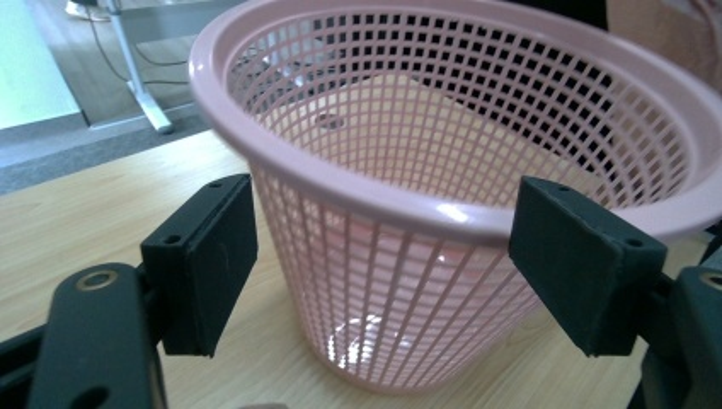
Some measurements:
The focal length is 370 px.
The distance between the lens and the point at column 395, row 43 is 316 millimetres.
Weighing the point at column 278, row 234 against the point at column 285, row 181 for camera distance, the nearer is the point at column 285, row 181.
The distance between the camera and the point at column 0, row 266 comes out to 366 millimetres.
The estimated distance from the point at column 217, row 36 to the point at column 174, row 167 is 357 millimetres.
For the point at column 174, row 167 versus the point at column 283, row 285, the deeper object is the point at column 174, row 167.
The point at column 217, row 36 sits 191 millimetres from the camera.
